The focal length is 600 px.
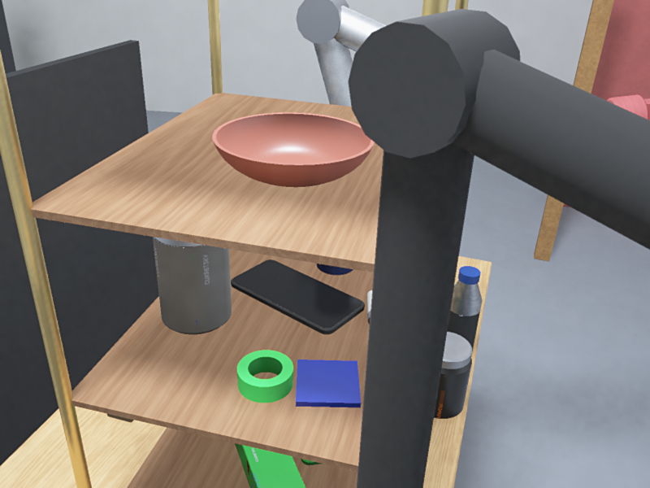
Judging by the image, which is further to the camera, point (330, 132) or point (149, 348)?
point (149, 348)

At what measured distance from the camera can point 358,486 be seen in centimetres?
37.6

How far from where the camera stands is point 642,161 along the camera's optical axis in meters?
0.210

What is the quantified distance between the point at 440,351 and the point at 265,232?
0.165 meters

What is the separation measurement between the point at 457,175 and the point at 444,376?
54.0 cm

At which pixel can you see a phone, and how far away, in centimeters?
(298, 296), 68.0 centimeters

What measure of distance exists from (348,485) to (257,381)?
23.5 centimetres

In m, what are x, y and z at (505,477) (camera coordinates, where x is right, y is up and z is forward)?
(0.460, -0.593, 1.539)

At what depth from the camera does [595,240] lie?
2.727 meters

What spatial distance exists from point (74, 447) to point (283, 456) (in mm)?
226

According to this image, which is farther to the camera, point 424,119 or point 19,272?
point 19,272

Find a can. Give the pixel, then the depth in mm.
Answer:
[192, 285], 592 mm

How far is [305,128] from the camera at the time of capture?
57.0 cm

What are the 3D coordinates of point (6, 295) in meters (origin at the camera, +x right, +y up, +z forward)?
(-0.526, -0.085, 1.000)

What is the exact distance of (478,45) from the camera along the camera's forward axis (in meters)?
0.240

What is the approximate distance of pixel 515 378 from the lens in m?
1.875

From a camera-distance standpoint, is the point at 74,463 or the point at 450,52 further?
the point at 74,463

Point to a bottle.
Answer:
(465, 304)

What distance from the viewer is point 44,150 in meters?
1.021

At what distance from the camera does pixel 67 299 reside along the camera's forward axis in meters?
1.148
